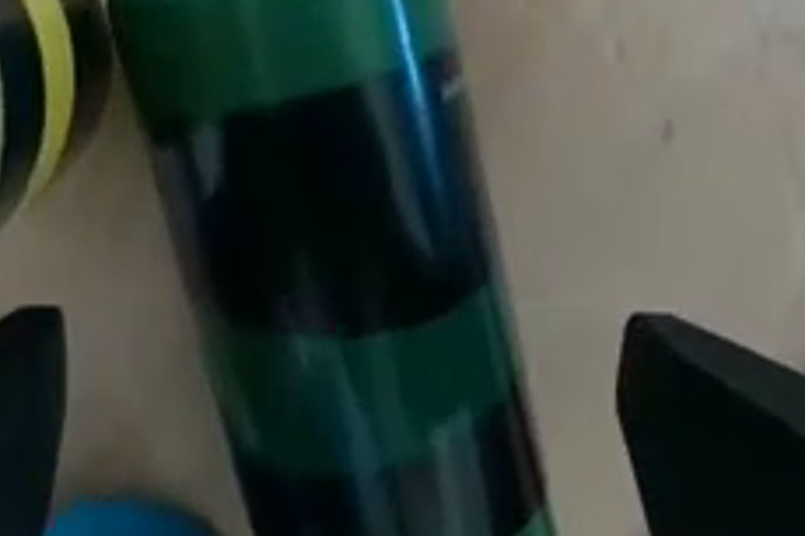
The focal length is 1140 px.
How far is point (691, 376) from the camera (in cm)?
9.1
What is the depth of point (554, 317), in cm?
14.1
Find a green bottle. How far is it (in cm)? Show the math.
Pixel: (351, 306)
Edge pixels: (214, 394), (512, 333)
Size in pixels = sqrt((512 - 214)**2 + (394 - 333)**2) = 304 px
True size ~ 3.1 cm
Distance from the camera = focal length * true size / size in pixels = 1140 * 3.1 / 304 = 11.6 cm
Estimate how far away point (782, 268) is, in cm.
14.0
